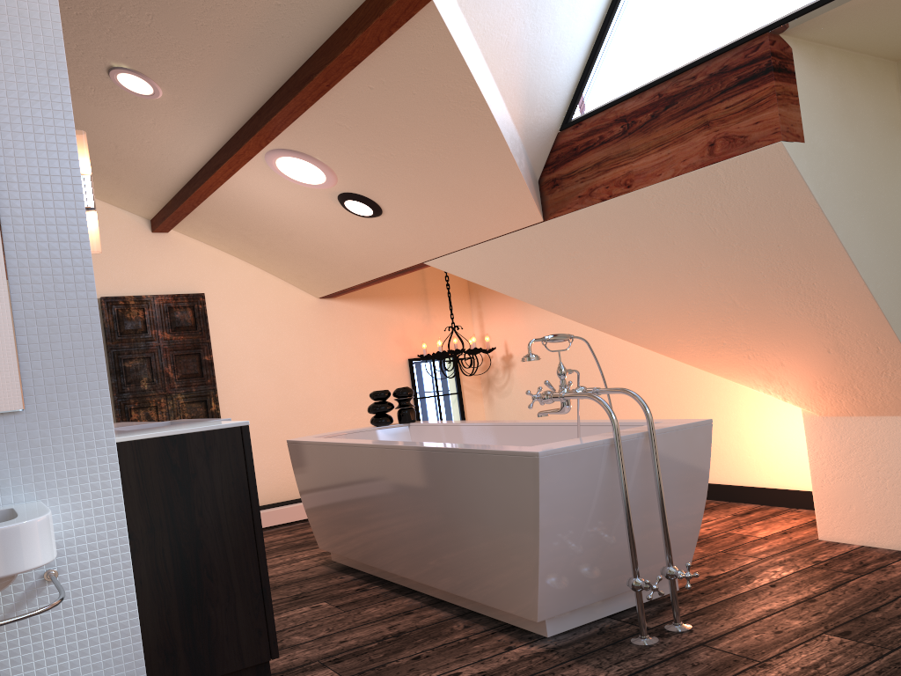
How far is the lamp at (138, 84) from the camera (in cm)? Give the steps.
Opposite edges: (109, 70), (161, 94)
Actual size ≈ 24.6 cm
Apparent size = sqrt((161 - 109)^2 + (94 - 70)^2) = 57 px
Focal length ≈ 780 px
Distance from the camera = focal length * actual size / apparent size = 780 * 24.6 / 57 = 336.6 cm
